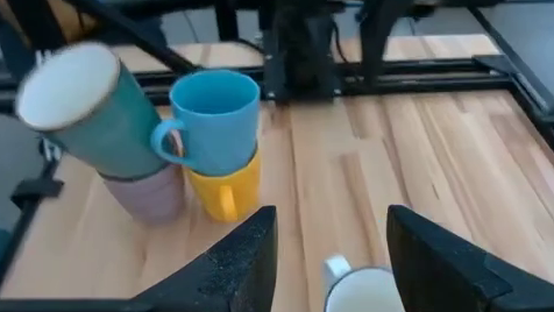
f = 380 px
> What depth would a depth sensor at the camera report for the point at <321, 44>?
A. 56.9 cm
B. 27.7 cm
A. 56.9 cm
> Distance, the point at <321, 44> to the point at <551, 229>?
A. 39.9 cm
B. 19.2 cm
A. 39.9 cm
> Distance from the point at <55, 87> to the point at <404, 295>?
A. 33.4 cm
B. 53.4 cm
A. 33.4 cm
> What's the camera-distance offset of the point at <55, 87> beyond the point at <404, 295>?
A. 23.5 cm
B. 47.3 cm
A. 23.5 cm
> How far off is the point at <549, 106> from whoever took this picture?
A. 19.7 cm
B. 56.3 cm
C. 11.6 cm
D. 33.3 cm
B. 56.3 cm
